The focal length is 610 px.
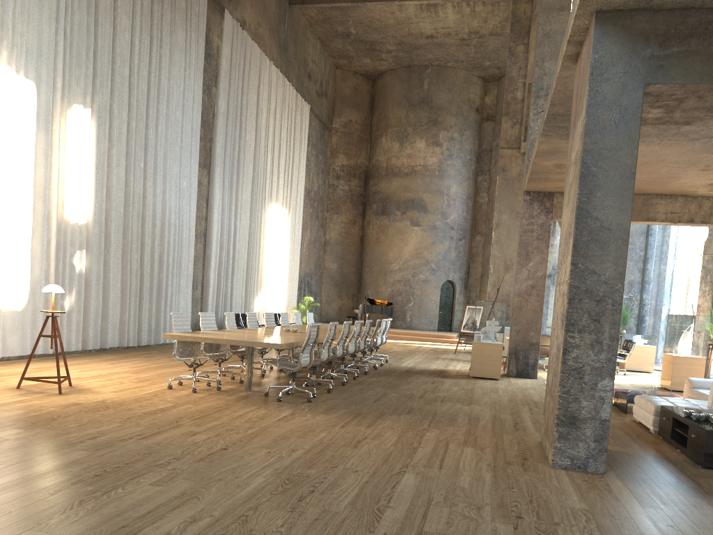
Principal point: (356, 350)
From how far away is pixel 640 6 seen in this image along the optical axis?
16.2 feet

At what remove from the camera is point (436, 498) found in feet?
14.0

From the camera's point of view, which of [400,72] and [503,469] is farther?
[400,72]

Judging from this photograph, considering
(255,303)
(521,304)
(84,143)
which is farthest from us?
(255,303)

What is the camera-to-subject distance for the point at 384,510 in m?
3.92

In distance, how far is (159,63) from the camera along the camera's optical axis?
13126mm

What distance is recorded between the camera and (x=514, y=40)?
1911 centimetres

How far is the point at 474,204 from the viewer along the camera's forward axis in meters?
27.6

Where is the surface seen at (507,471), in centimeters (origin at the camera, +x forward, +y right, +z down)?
(511, 126, 102)

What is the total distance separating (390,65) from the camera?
2618 cm

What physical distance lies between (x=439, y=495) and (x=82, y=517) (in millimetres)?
2301

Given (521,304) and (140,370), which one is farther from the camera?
(521,304)

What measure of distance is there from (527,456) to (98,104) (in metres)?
10.0

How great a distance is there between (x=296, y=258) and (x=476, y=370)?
12.7 meters

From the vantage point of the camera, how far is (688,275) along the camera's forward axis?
3000cm

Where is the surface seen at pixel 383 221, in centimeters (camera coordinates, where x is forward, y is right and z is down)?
(2707, 119, -568)

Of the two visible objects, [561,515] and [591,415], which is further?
[591,415]

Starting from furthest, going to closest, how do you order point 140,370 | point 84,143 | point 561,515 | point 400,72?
point 400,72 > point 84,143 > point 140,370 > point 561,515

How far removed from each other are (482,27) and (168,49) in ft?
43.8

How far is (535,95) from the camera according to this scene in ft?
40.8

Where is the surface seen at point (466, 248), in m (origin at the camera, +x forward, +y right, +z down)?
(27.38, 4.91, -4.56)

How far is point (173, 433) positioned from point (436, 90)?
24.0 m

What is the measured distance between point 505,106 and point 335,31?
26.7ft
